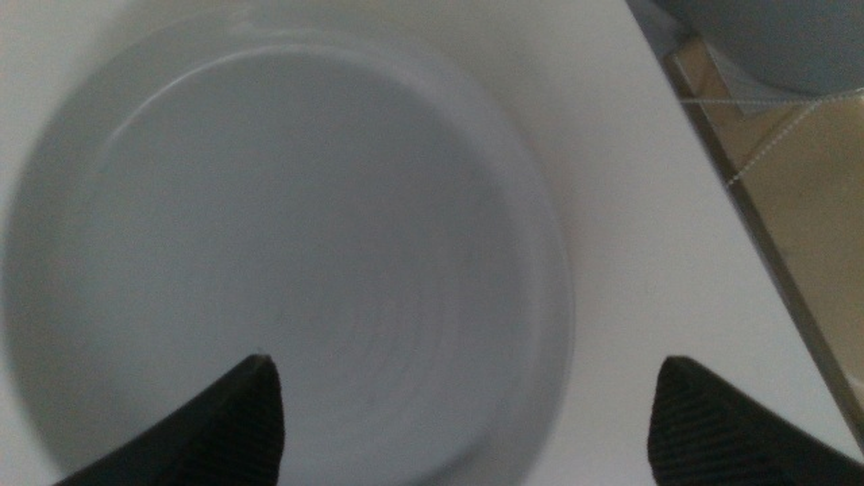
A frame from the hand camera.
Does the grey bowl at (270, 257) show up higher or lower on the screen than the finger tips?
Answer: higher
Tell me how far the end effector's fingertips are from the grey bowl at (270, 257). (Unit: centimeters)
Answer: ~11.8 centimeters
